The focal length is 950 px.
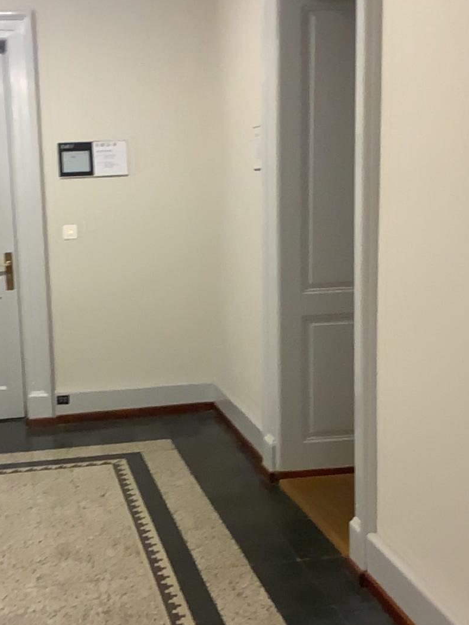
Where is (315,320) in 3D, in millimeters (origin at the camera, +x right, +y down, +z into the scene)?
(393, 39, 4649)

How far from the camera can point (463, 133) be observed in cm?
274

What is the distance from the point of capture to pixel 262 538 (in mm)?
3895

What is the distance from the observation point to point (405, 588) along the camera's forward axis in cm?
327

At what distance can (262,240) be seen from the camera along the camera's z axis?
4653mm

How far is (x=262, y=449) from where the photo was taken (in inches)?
187

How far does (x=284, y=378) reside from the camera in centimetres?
463

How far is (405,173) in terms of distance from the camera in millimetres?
3110

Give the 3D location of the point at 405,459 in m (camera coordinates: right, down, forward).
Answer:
(0.58, 0.50, 3.27)

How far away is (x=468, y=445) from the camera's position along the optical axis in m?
2.79

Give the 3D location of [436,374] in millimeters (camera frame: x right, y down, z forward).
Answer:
(623, 191, 2993)

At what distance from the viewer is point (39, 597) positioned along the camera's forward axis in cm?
337

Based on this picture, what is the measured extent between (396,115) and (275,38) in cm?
139
